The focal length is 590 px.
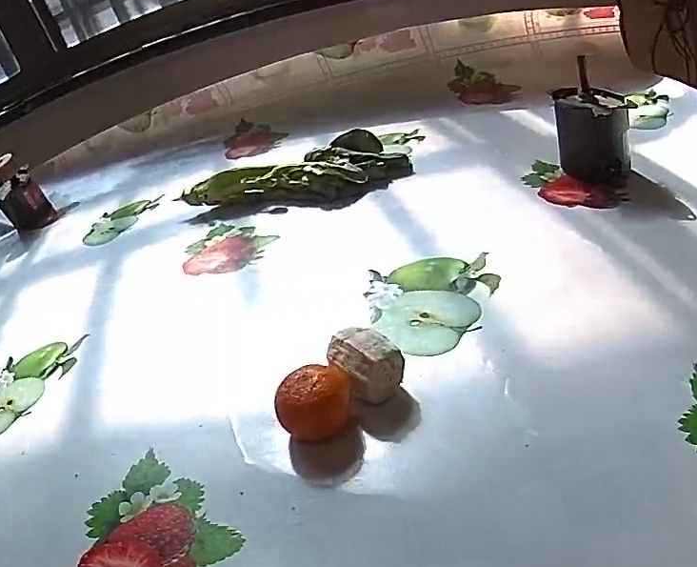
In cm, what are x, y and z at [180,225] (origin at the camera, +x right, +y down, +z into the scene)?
(-14.3, -5.4, 49.8)

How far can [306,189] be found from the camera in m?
0.470

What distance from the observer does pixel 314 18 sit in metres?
1.199

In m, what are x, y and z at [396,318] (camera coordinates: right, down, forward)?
(0.025, 0.018, 0.311)

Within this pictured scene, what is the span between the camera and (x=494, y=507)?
0.661 ft

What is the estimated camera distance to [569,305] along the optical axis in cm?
29.4

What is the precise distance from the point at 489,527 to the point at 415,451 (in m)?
0.048

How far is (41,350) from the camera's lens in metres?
0.376

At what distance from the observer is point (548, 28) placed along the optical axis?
0.611 m

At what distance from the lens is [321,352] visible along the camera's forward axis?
298mm

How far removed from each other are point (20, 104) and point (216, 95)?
85.2 cm

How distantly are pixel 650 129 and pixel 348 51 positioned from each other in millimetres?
337

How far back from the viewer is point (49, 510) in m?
0.238

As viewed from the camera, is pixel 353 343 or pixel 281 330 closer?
pixel 353 343

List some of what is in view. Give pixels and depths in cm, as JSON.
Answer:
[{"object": "tablecloth", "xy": [545, 550], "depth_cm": 18.1}, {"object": "beige chunk", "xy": [366, 364], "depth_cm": 25.0}, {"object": "dark small container", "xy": [589, 135], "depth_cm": 39.2}, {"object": "loose orange", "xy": [313, 402], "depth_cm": 23.6}]

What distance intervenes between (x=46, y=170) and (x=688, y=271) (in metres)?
0.747

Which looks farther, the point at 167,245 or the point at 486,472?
the point at 167,245

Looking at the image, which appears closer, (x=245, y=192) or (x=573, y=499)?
(x=573, y=499)
